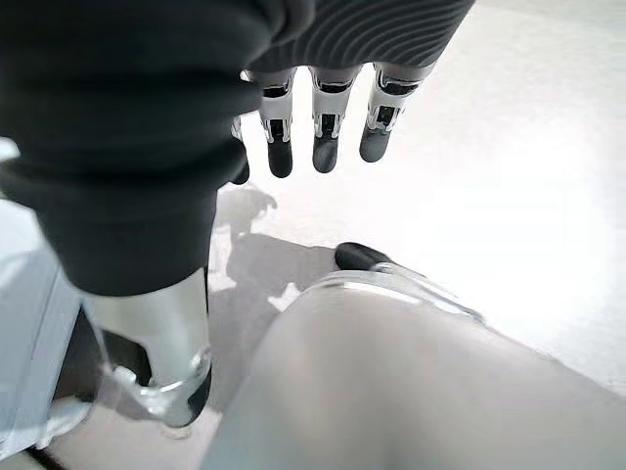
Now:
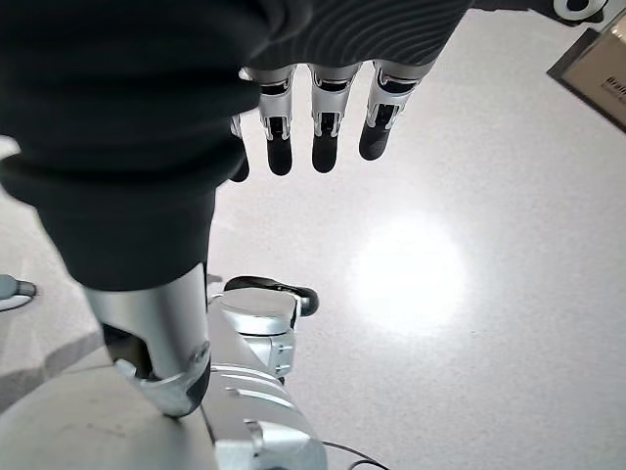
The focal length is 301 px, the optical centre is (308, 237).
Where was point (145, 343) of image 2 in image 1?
on the gripper
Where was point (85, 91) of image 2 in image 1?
on the gripper
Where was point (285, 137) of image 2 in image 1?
on the gripper
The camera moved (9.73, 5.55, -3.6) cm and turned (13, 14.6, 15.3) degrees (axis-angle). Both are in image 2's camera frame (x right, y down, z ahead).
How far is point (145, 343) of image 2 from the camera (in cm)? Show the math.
In image 1: it moves with the camera, so can't triangulate
Estimated depth ≈ 6.8 cm
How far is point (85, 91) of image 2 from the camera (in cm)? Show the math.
In image 1: it moves with the camera, so can't triangulate
Estimated depth ≈ 4.5 cm
